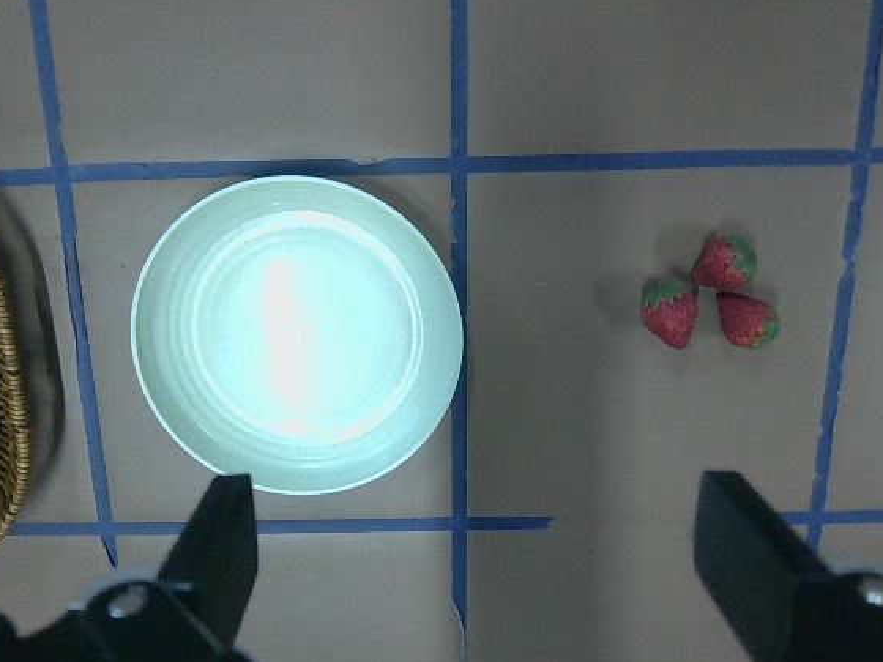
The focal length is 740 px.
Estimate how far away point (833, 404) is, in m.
0.477
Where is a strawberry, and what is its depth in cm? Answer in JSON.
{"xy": [669, 306], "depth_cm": 43.2}
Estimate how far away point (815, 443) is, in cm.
48.4
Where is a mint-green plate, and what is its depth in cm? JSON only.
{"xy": [298, 317], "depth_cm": 45.6}
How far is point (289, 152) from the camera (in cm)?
43.7
